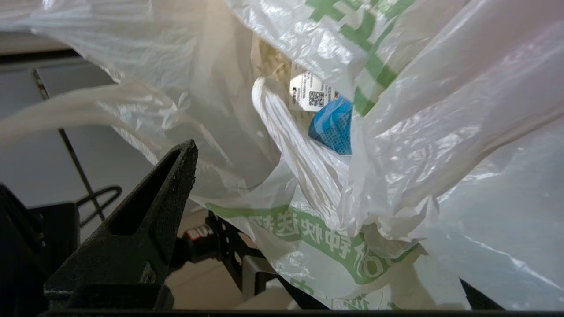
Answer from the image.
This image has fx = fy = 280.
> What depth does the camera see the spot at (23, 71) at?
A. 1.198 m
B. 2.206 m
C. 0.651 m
C.
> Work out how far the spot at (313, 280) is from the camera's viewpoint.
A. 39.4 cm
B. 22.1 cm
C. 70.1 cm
B.
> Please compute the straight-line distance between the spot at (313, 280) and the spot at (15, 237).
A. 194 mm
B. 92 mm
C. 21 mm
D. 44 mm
A.
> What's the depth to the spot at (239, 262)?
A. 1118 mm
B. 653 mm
B.
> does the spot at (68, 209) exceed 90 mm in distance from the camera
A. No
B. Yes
B.
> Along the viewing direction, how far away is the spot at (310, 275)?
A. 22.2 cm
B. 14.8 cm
A.
